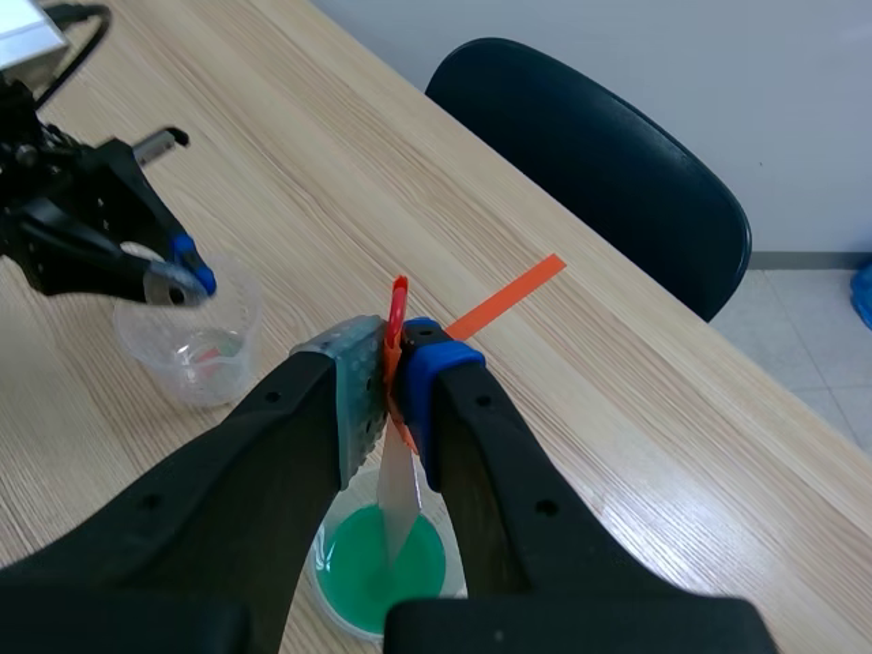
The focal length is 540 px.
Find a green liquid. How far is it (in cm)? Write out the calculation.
Pixel: (361, 589)
Edges: (327, 600), (433, 528)
Size in the image = sqrt((433 - 327)**2 + (600 - 528)**2) = 128 px
Real size ~ 8.1 cm
Depth = focal length * real size / size in the image = 540 * 8.1 / 128 = 34.2 cm
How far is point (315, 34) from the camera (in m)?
0.695
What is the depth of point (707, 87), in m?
1.035
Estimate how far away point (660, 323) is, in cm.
52.4
